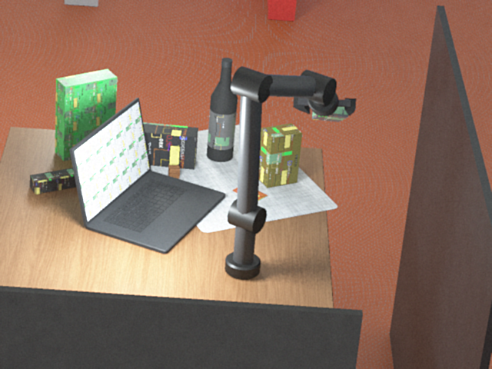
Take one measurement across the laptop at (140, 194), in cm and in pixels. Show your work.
Physical span ≈ 35.9 cm
Edge pixels: (88, 136), (181, 239)
Apparent span = √((181 − 88)² + (239 − 136)²) = 139 px
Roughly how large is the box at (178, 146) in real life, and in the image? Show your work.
Physical span ≈ 13.7 cm
Edge pixels: (147, 144), (196, 148)
Apparent span = √((196 − 147)² + (148 − 144)²) = 49 px
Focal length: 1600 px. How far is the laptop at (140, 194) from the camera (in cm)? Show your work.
Depth = focal length × physical span ÷ apparent span = 1600 × 35.9 ÷ 139 = 413.2 cm
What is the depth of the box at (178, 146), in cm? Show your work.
Depth = focal length × physical span ÷ apparent span = 1600 × 13.7 ÷ 49 = 447.3 cm
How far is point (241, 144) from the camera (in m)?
3.829
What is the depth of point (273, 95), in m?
3.786
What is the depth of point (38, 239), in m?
4.098
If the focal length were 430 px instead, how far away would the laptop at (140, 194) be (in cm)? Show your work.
Depth = focal length × physical span ÷ apparent span = 430 × 35.9 ÷ 139 = 111.1 cm
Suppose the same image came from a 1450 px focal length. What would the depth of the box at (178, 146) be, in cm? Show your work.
Depth = focal length × physical span ÷ apparent span = 1450 × 13.7 ÷ 49 = 405.4 cm
